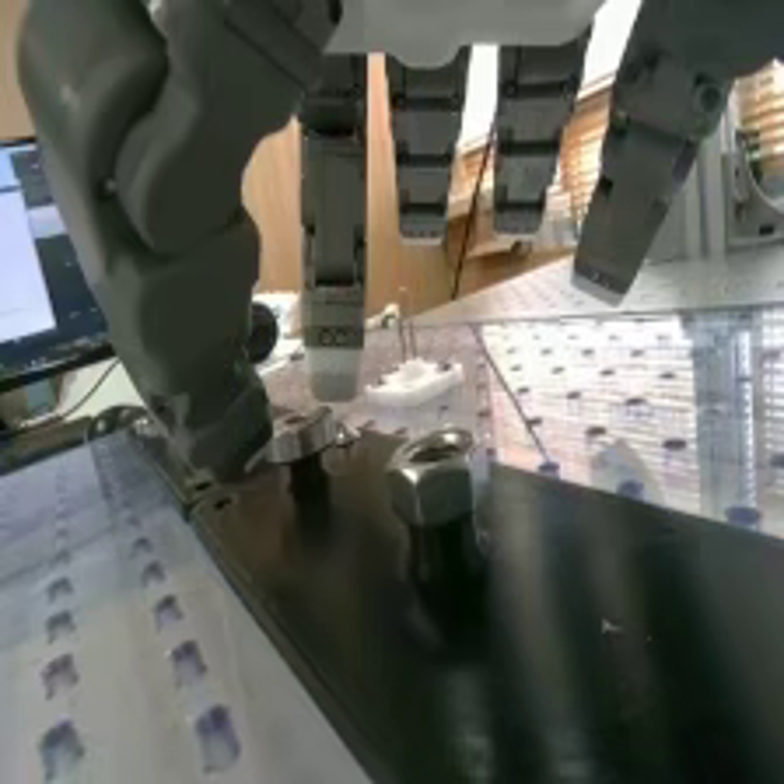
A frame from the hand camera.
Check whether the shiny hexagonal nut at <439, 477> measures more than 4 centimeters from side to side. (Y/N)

N.

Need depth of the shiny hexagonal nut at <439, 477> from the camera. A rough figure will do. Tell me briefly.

Estimated at 9 centimeters.

